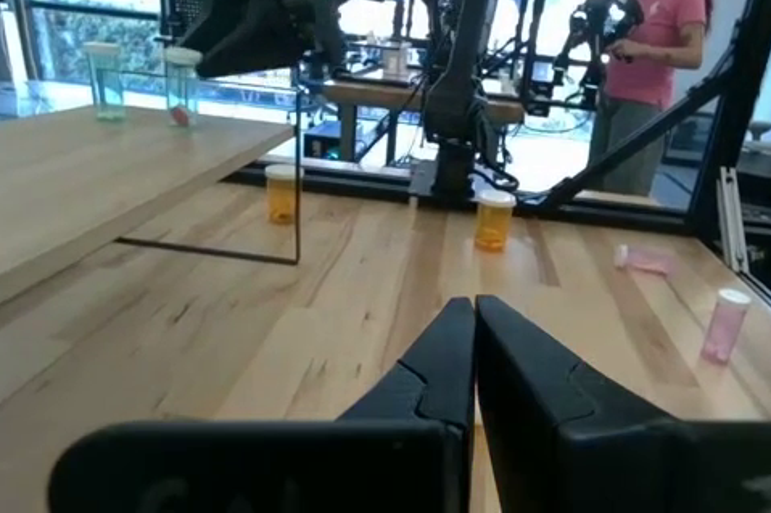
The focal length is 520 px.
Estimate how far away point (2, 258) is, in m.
0.197
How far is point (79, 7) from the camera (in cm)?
376.0
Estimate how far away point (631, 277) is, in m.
0.601
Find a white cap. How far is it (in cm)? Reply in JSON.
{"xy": [494, 198], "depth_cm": 61.9}
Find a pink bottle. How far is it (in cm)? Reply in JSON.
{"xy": [734, 301], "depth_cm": 43.3}
